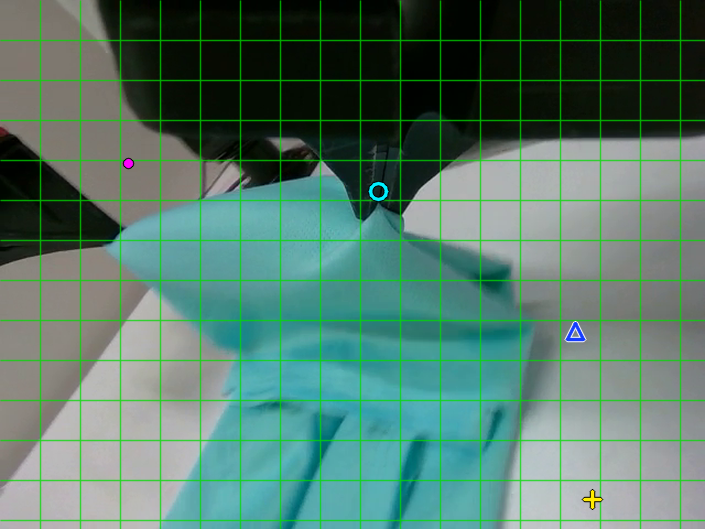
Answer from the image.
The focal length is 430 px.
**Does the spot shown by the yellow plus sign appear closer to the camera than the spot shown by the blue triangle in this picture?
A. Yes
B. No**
A

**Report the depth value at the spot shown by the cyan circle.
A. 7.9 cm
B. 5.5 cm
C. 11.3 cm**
C

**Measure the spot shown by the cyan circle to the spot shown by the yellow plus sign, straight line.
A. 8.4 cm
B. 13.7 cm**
B

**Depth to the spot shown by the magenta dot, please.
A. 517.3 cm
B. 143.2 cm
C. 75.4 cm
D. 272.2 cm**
C

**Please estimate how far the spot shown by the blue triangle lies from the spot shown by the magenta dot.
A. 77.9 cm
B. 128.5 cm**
A

